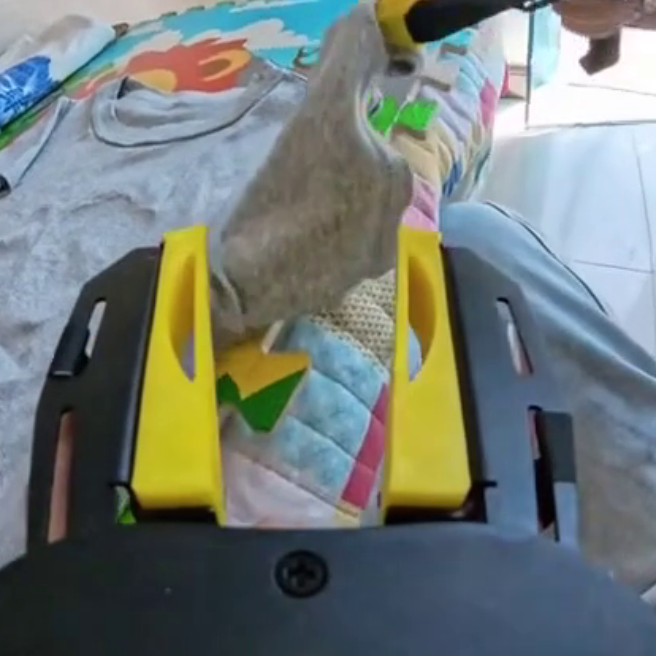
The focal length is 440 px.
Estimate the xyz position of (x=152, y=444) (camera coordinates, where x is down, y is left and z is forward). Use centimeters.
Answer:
(2.0, 2.9, 7.2)

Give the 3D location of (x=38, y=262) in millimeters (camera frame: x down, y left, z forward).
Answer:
(-45, 246, 330)

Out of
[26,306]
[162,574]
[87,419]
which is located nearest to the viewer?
[162,574]

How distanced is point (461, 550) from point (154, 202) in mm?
347

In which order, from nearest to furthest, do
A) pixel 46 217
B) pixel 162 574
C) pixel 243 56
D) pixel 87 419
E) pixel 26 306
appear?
pixel 162 574
pixel 87 419
pixel 26 306
pixel 46 217
pixel 243 56

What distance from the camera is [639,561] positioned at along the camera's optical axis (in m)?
0.265

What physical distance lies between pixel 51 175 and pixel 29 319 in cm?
22.1

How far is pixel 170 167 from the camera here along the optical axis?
14.16 inches

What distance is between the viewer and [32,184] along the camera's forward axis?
0.419 metres

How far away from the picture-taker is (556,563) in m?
0.054

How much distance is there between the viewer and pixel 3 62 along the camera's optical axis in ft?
2.424

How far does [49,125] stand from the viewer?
0.473m

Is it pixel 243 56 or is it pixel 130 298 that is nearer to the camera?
pixel 130 298

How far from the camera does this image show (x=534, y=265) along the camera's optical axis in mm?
388

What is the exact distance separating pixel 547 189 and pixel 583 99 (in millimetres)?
602

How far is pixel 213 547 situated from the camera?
56 mm

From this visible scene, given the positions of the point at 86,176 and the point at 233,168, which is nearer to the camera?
the point at 233,168

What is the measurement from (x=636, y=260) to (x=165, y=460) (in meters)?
1.314

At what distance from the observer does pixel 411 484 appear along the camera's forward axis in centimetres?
6.9

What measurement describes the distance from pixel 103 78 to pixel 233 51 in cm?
26.5

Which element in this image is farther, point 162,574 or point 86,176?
point 86,176

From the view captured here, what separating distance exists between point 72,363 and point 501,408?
8.1 centimetres

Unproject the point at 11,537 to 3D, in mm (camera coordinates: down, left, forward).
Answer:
(124, 166, 197)
